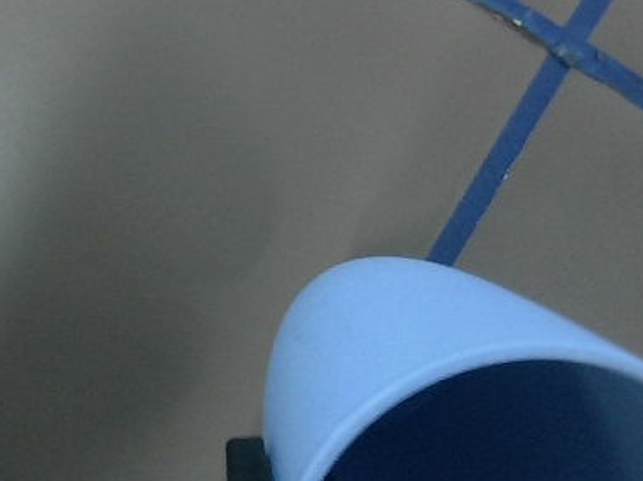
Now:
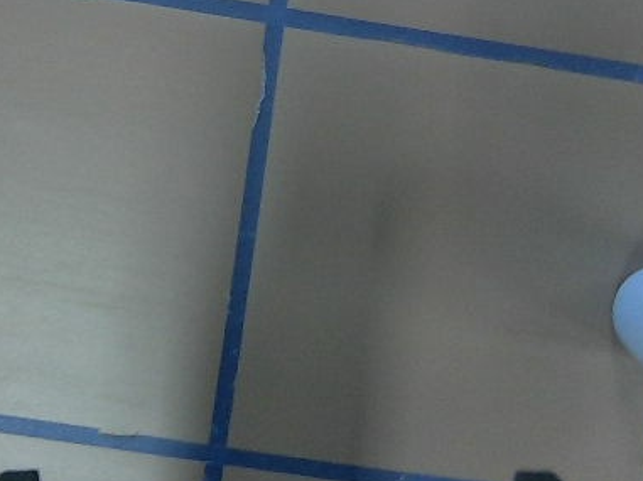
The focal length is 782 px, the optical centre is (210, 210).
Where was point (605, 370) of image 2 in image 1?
[247, 382]
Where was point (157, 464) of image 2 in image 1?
out of view
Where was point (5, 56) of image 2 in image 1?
out of view
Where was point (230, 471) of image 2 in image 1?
out of view
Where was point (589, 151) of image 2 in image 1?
[342, 59]
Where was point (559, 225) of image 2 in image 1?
[259, 149]
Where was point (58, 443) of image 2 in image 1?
out of view
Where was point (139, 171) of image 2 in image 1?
out of view
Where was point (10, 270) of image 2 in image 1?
out of view
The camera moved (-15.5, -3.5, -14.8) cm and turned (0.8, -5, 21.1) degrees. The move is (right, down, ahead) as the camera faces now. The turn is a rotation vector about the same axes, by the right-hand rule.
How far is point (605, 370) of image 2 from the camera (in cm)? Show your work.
In image 1: (247, 382)
Lens distortion: small
Corrected for the turn = (247, 382) rotated by (-0.8, 5, -21.1) degrees = (377, 357)
Shift in x = 377 - 605 = -228 px
Pixels from centre = 377 - 210 = 167 px
Depth = (focal length * move right - pixels from centre * move ahead) / shift = (782 * (-15.5) - 167 * (-14.8)) / (-228) = (-12121 - (-2471.6)) / (-228) = -9649.4 / (-228) = 42.3 cm
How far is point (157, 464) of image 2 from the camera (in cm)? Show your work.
In image 1: out of view, so can't triangulate
Estimated depth ~ 42.2 cm
